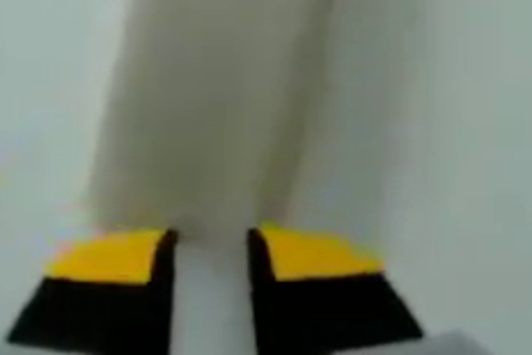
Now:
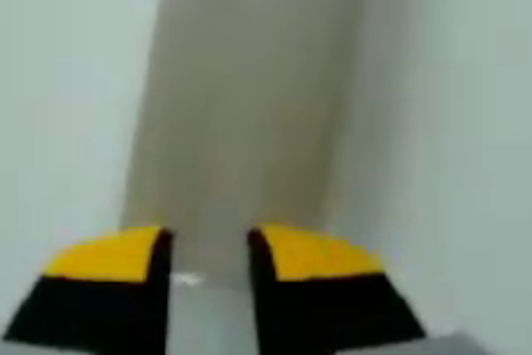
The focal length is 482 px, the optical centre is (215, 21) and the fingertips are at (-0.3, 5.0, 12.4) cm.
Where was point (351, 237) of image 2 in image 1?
[347, 233]
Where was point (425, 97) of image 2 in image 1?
[414, 89]
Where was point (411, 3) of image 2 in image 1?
out of view
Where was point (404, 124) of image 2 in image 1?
[392, 116]
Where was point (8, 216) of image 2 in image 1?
out of view
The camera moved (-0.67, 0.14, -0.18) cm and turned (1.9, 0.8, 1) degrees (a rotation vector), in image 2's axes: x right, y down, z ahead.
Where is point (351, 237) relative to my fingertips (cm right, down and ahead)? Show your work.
Same point in image 1: (347, 233)
Lens distortion: too large to triangulate
Estimated depth ≈ 14.5 cm
Right of the camera ≈ 4.6 cm
Down from the camera ≈ 7.2 cm
Offset = (right, down, depth) − fingertips = (4.6, 7.2, 14.5) − (-0.3, 5.0, 12.4) = (4.9, 2.2, 2.1) cm
Between the fingers? no
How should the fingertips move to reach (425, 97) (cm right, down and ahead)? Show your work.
Same point in image 1: (414, 89)
Lens distortion: too large to triangulate
Estimated depth ≈ 15.0 cm
Right of the camera ≈ 7.1 cm
Down from the camera ≈ 2.6 cm
Offset = (right, down, depth) − fingertips = (7.1, 2.6, 15.0) − (-0.3, 5.0, 12.4) = (7.4, -2.4, 2.6) cm
Between the fingers? no
